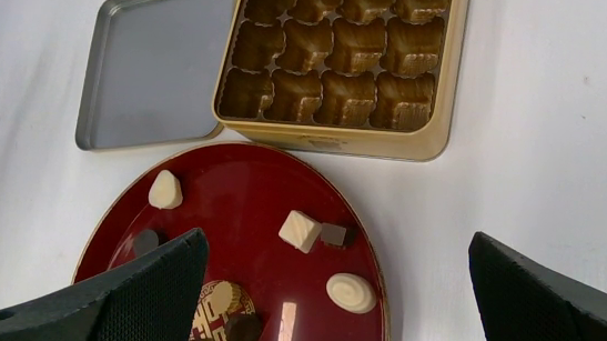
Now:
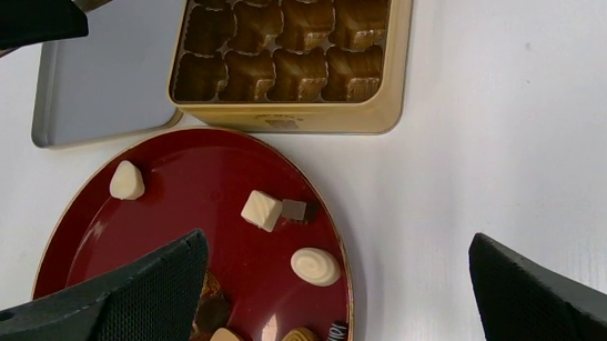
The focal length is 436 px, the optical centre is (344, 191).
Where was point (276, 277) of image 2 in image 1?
[311, 300]
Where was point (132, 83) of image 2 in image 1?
[176, 92]
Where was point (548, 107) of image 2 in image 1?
[605, 145]
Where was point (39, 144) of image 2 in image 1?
[82, 147]
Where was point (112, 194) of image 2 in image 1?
[151, 203]
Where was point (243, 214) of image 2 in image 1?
[280, 234]
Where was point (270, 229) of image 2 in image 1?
[306, 250]
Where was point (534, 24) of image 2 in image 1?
[593, 57]
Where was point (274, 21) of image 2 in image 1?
[322, 39]
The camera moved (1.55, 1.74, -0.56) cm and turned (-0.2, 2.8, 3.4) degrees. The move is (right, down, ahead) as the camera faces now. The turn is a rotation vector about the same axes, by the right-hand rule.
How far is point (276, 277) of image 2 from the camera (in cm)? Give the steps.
In image 1: (311, 300)
Lens distortion: small
Without the rotation = (311, 300) rotated by (0.2, -2.8, -3.4) degrees = (296, 301)
Disparity in y = 301 − 277 = 24 px
Pixels from centre = 301 − 191 = 110 px
Depth = (focal length × move down − pixels from centre × move ahead) ÷ disparity = (436 × 1.74 − 110 × (-0.56)) ÷ 24 = (758.64 − (-61.6)) ÷ 24 = 820.24 ÷ 24 = 34.2 cm
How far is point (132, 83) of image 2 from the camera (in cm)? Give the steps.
In image 1: (176, 92)
Lens distortion: small
Without the rotation = (176, 92) rotated by (0.2, -2.8, -3.4) degrees = (145, 99)
Disparity in y = 99 − 83 = 16 px
Pixels from centre = 99 − 191 = -92 px
Depth = (focal length × move down − pixels from centre × move ahead) ÷ disparity = (436 × 1.74 − (-92) × (-0.56)) ÷ 16 = (758.64 − 51.52) ÷ 16 = 707.12 ÷ 16 = 44.2 cm
